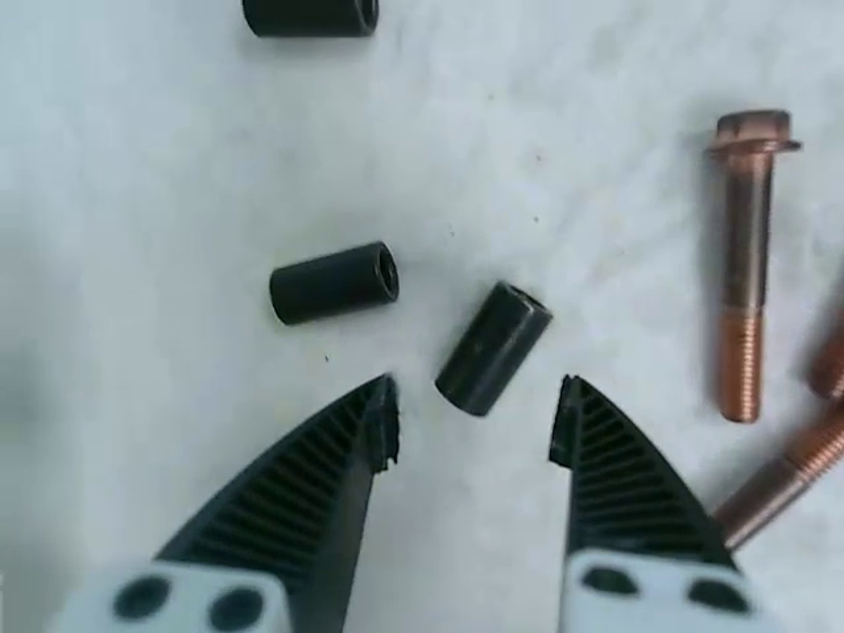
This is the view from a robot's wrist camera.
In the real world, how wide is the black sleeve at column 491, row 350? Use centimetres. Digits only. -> 1.8
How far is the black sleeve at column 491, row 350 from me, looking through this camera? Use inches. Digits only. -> 6.6
